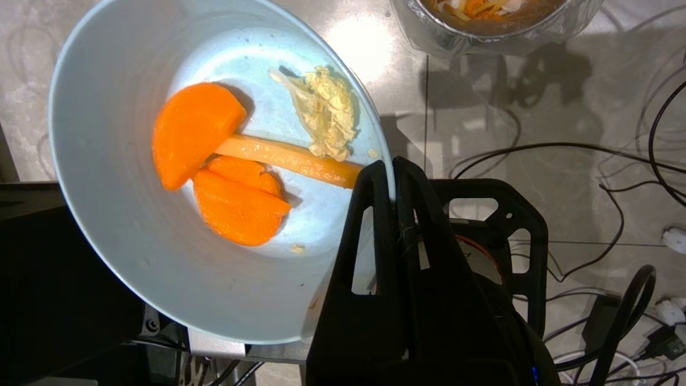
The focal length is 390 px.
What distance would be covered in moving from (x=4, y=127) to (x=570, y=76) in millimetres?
1228

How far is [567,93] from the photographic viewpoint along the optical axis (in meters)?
0.676

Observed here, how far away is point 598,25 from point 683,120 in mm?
230

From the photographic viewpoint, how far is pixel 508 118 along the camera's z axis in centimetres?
70.9

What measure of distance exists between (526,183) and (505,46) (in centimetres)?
40.6

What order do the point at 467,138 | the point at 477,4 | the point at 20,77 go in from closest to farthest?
the point at 477,4 → the point at 467,138 → the point at 20,77

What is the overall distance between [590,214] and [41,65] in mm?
1192

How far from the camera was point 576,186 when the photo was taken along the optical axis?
73.1cm

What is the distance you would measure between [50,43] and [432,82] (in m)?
0.800

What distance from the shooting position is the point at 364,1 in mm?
691

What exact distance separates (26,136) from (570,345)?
1355 millimetres

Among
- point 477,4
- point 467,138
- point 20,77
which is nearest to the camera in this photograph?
point 477,4

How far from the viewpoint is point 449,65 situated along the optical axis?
700mm

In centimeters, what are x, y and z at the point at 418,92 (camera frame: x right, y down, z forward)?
(14.2, -19.0, 72.6)

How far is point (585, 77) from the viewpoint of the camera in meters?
0.662

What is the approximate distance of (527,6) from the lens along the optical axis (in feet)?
1.573

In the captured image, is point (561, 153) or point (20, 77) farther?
point (20, 77)

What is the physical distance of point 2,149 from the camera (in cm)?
96.4

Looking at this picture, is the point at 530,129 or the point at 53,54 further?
the point at 53,54

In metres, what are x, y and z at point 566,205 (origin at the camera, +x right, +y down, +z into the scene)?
(0.442, 0.024, 0.749)

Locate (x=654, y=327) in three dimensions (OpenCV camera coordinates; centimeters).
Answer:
(68.0, 29.4, 81.5)

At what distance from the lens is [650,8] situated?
60.9cm
